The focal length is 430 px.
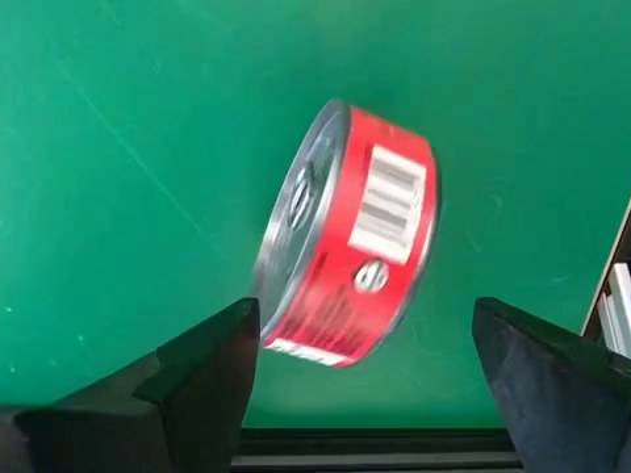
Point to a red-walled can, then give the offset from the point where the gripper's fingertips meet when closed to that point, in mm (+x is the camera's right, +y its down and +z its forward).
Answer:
(352,250), offset (-5, -17, -4)

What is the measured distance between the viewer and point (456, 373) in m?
0.229

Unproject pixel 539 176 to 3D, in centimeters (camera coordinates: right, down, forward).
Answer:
(10.1, -2.7, 18.8)

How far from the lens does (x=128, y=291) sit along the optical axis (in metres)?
0.197

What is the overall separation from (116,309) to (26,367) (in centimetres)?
5.6

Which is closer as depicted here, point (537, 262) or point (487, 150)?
point (487, 150)

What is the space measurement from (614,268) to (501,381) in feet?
0.533

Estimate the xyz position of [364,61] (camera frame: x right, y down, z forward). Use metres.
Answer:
(0.019, -0.068, 0.166)

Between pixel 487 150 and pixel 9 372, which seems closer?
pixel 487 150

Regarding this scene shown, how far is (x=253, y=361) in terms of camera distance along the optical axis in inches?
3.87

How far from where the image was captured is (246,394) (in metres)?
0.095

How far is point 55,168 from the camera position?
0.571 ft

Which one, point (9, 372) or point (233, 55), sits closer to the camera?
point (233, 55)

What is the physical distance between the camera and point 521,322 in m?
0.087

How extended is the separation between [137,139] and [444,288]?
0.504 feet

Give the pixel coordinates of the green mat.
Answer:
[62,157]

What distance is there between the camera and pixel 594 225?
0.655 feet

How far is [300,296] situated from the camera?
0.109m

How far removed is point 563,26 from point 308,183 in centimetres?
12.4
